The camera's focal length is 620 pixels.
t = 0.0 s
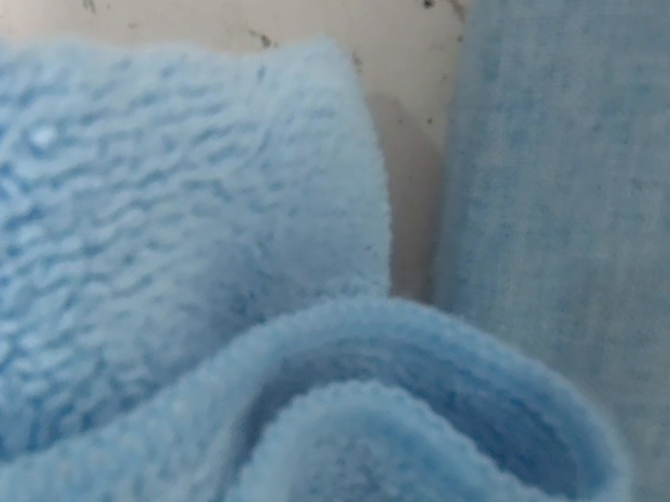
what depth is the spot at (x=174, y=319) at 64 millimeters
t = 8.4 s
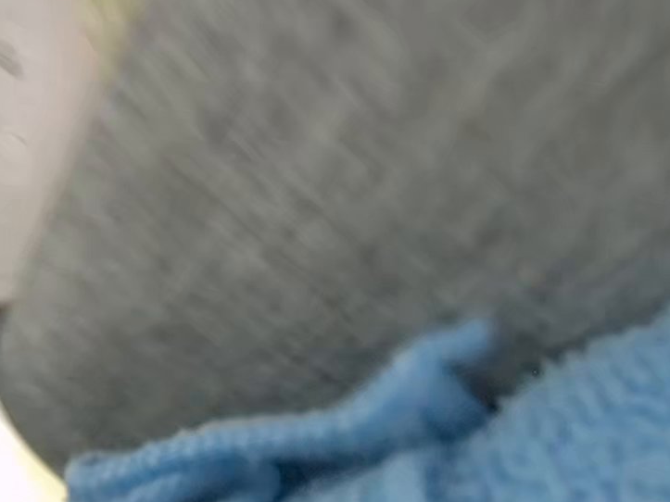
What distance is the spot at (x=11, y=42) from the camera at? 121 millimeters
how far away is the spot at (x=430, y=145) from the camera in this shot 71 millimeters
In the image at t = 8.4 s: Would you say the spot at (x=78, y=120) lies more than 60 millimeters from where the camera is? yes
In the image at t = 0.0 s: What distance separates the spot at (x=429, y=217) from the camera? 137 millimeters
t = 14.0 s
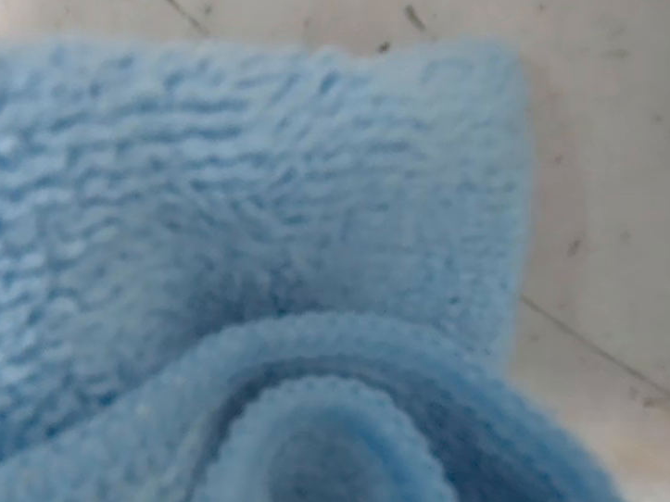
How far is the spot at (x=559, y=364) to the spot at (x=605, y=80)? 40 millimeters
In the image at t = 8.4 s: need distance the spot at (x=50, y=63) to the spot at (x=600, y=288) 103 millimeters
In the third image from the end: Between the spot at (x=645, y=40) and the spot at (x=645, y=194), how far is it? 20 millimeters
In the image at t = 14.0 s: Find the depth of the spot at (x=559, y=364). 113 millimeters
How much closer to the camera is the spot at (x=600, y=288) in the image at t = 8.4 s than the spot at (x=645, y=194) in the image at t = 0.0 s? 33 millimeters
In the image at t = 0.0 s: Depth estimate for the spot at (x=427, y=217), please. 137 millimeters
